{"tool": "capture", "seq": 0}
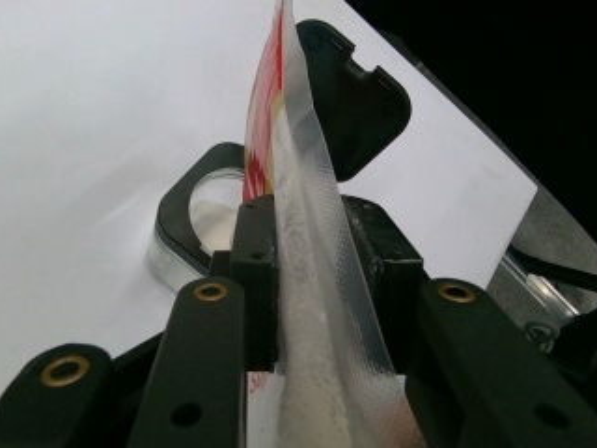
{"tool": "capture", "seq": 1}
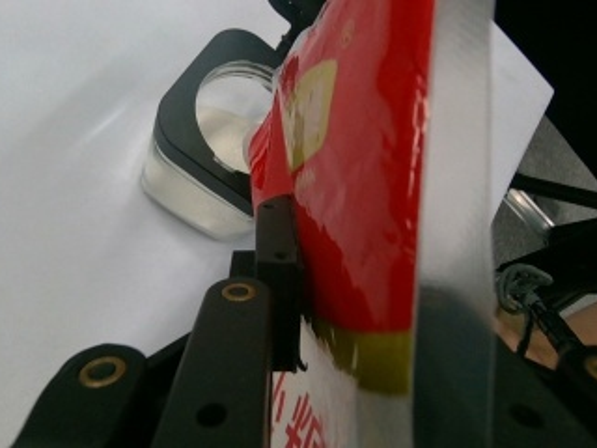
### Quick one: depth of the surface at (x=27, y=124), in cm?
21.1

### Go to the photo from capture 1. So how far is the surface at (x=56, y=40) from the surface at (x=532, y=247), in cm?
148.1

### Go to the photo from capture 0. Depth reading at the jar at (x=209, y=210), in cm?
30.4

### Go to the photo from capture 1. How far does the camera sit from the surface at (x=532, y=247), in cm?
138.4

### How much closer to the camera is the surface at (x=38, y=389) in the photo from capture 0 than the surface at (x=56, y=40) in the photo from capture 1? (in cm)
17.4

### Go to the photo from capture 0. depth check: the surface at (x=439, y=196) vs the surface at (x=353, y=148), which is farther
surface at (x=439, y=196)

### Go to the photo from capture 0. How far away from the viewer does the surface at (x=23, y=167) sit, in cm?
25.8

